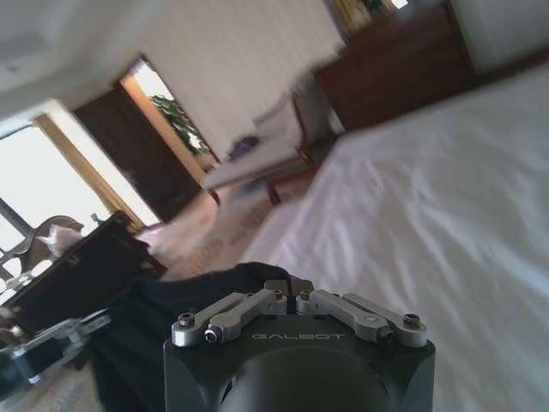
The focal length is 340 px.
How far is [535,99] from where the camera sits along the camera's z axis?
1.069 meters

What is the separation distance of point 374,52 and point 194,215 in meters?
3.042

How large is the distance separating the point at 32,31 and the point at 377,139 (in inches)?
137.77

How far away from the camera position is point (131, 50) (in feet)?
14.029

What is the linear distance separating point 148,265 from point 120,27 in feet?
9.476

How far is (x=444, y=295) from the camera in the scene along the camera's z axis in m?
0.674

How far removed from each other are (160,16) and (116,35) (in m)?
0.756

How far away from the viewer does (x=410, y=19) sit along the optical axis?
246.2 centimetres

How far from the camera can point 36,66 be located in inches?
143.57

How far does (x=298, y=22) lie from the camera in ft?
10.600

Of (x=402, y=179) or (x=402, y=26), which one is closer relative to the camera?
(x=402, y=179)

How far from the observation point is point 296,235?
1.235 metres

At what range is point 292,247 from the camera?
117.5 cm

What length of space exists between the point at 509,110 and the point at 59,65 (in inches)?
184.21

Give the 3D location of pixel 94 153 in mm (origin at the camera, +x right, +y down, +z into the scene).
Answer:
(-2418, -763, 4600)

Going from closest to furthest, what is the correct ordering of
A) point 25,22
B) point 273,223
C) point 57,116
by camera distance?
point 273,223 → point 25,22 → point 57,116

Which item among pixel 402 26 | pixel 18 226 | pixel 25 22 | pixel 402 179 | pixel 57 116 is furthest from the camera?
pixel 57 116

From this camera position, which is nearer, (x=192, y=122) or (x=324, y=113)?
(x=324, y=113)

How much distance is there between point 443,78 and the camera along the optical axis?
2.594 meters

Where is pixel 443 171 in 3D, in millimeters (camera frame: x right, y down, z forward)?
(519, -113, 1005)

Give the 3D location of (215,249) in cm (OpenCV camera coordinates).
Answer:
(-53.1, 39.5, 326.1)

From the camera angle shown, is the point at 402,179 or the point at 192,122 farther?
the point at 192,122

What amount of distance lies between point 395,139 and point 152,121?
4.466m
